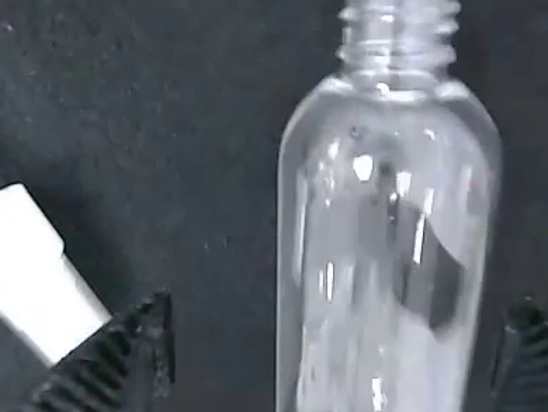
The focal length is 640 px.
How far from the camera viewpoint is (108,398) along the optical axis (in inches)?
3.89

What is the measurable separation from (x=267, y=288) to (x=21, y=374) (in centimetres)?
6.9

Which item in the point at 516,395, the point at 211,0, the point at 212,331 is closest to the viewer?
the point at 516,395

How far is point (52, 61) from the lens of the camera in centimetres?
12.8

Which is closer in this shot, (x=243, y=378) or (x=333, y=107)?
(x=333, y=107)

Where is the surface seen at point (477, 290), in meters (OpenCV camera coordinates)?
(0.046, 0.019, 0.148)

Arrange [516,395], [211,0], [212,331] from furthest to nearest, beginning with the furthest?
[212,331]
[211,0]
[516,395]

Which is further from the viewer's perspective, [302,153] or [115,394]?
[302,153]

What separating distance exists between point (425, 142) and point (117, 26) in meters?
0.064

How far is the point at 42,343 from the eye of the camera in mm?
143

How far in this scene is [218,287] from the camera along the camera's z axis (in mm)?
150

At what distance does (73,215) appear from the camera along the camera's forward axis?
0.467 feet

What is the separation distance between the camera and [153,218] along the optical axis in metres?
0.143

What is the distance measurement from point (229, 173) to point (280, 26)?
32 mm

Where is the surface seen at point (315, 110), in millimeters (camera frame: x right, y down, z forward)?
(8, -19, 128)

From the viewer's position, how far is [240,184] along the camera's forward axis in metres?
0.140

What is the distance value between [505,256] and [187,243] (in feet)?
0.235

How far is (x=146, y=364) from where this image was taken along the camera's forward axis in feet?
0.359

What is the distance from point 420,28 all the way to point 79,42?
6.6 cm

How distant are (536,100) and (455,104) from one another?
20mm

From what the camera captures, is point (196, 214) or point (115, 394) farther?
point (196, 214)

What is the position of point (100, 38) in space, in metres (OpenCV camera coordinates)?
(-0.035, -0.033, 0.127)

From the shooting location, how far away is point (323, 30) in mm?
127
